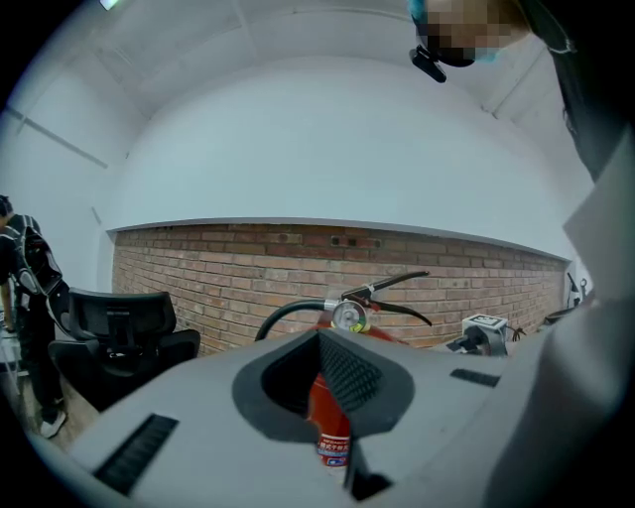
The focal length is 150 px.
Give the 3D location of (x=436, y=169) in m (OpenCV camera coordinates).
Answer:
(0.568, -0.409, 0.541)

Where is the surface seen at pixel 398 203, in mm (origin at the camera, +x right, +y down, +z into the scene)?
(326, -204, 535)

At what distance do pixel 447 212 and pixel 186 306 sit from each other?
1444 mm

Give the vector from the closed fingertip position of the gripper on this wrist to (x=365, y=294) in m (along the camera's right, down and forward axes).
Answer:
(0.049, -0.008, 0.055)

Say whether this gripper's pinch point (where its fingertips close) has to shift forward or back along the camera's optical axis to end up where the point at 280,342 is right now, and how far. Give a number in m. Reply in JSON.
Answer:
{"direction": "back", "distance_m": 0.023}

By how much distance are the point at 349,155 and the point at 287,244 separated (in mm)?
493

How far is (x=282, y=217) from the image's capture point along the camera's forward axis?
569 mm

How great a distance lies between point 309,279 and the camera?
2.196 ft

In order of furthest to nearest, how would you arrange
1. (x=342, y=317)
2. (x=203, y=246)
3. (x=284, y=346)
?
1. (x=203, y=246)
2. (x=342, y=317)
3. (x=284, y=346)

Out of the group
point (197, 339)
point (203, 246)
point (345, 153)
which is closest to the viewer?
point (197, 339)

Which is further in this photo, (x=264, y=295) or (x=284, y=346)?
(x=264, y=295)

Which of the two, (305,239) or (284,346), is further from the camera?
(305,239)

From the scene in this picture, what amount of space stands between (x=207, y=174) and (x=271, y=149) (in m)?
0.358

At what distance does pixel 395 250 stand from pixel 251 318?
76.3 centimetres

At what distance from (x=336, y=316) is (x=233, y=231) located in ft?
2.486

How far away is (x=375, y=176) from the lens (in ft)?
1.819

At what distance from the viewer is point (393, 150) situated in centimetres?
56.4

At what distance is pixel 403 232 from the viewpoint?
0.662 meters

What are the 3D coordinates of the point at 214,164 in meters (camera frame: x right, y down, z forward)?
(-0.529, -0.475, 0.622)

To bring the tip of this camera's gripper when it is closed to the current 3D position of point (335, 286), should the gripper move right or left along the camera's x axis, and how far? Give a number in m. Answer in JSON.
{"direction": "right", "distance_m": 0.079}

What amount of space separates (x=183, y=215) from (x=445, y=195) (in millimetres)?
1269

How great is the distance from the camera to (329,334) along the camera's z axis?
0.098 metres

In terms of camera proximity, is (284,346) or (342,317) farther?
(342,317)

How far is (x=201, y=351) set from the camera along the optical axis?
0.658 metres

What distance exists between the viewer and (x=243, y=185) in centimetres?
59.1

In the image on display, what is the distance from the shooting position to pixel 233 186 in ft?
1.952

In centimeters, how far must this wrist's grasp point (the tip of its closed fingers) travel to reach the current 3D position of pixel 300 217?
50.0
